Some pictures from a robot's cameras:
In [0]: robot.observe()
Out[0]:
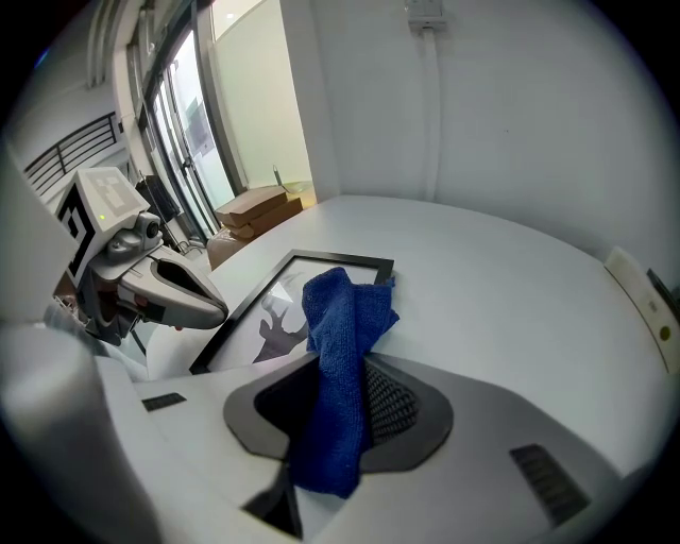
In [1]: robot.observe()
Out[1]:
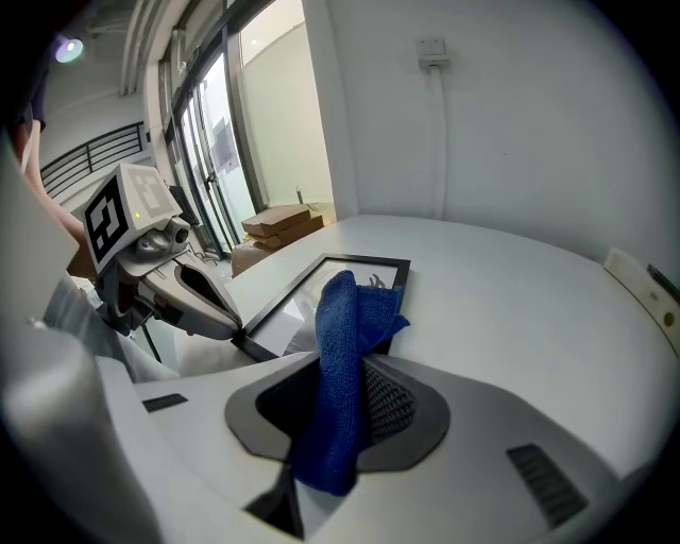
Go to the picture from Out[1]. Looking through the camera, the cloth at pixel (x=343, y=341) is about 9 centimetres away.
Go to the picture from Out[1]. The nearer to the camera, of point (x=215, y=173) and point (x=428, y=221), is point (x=428, y=221).
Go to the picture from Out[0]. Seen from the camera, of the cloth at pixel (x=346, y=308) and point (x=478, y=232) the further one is point (x=478, y=232).
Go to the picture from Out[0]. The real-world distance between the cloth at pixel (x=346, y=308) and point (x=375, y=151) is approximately 44 centimetres.
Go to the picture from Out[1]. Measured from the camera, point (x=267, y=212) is 63 centimetres away.
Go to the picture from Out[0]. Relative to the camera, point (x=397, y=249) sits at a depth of 22 centimetres.
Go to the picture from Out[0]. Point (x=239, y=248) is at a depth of 44 centimetres.
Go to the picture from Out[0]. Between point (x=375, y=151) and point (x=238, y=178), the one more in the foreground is point (x=375, y=151).
